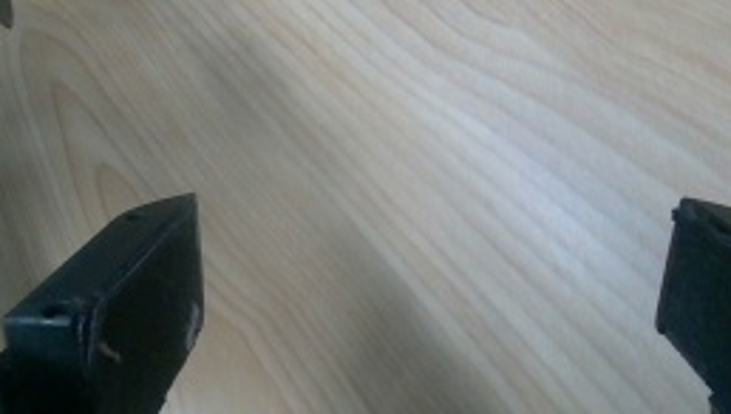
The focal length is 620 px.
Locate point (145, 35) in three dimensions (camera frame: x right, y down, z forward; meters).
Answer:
(-0.082, -0.064, 0.230)

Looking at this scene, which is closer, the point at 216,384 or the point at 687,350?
the point at 687,350

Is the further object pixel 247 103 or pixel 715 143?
pixel 247 103

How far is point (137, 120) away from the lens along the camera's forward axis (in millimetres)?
209

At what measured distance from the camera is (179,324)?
8.5 centimetres

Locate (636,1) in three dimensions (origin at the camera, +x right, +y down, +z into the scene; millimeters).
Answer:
(84, -64, 189)

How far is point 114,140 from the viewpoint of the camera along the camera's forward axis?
0.206m

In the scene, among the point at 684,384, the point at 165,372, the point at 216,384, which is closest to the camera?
the point at 165,372

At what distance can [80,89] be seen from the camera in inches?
8.77

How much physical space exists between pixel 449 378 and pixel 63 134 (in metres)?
0.156

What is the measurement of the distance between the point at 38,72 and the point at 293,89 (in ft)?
0.347

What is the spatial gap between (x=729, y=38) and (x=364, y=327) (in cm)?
13.3

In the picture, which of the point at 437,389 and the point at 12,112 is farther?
the point at 12,112

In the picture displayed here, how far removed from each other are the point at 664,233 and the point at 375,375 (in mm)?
79

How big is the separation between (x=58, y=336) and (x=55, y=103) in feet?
0.610

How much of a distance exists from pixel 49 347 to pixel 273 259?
10.8 cm

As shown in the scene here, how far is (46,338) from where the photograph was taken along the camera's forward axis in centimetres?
6.2

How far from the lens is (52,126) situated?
0.710 feet

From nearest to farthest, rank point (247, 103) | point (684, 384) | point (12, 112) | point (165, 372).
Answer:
point (165, 372)
point (684, 384)
point (247, 103)
point (12, 112)

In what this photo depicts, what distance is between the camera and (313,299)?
6.37 inches

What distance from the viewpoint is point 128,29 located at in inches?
9.21

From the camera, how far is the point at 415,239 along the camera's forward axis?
16.4 centimetres

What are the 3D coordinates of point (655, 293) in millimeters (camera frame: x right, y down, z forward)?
(68, 20, 144)
